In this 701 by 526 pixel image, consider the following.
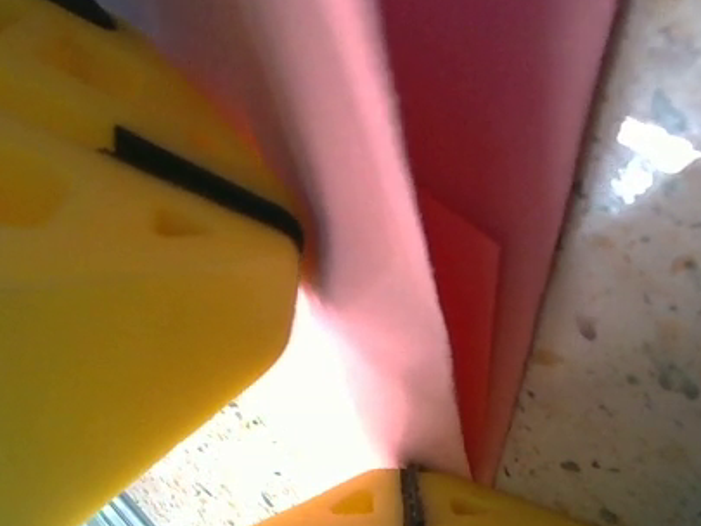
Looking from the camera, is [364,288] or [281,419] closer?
[364,288]

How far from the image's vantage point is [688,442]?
0.057 meters

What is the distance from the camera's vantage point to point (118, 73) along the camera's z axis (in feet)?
0.255

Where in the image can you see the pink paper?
(521,6)

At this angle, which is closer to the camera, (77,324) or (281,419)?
(77,324)

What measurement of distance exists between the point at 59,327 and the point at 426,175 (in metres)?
0.034

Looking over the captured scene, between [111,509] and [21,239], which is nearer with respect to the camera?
[21,239]

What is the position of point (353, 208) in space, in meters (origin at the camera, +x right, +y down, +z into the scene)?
(0.001, -0.006, 0.074)

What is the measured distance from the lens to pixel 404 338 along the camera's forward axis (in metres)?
0.078

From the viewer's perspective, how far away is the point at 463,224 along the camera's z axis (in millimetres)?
64

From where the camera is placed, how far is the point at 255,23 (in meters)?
0.073

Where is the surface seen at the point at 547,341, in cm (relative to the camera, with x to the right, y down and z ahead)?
(1.9, 0.8, 6.4)

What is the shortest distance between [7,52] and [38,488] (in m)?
0.040

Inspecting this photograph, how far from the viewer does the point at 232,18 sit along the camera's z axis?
75mm

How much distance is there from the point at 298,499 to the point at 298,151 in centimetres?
7.8

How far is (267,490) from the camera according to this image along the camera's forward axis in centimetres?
13.9

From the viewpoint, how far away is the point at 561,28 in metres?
0.048
